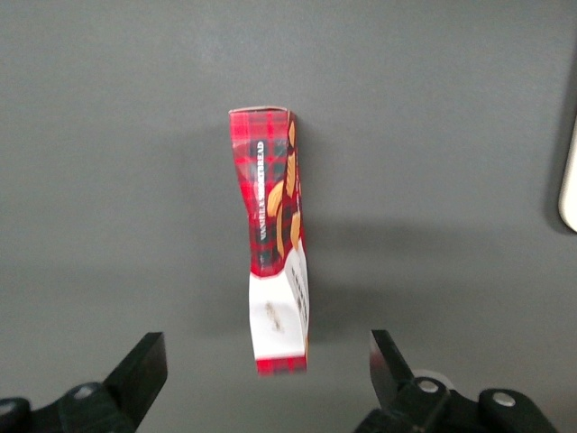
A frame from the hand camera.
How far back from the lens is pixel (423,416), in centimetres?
Around 8.9 centimetres
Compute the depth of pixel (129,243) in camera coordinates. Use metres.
Around 0.368 metres
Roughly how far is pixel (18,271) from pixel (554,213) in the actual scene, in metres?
Around 0.568 metres
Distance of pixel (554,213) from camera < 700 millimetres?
Yes
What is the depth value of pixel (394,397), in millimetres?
Around 110 millimetres
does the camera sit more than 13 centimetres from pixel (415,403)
No
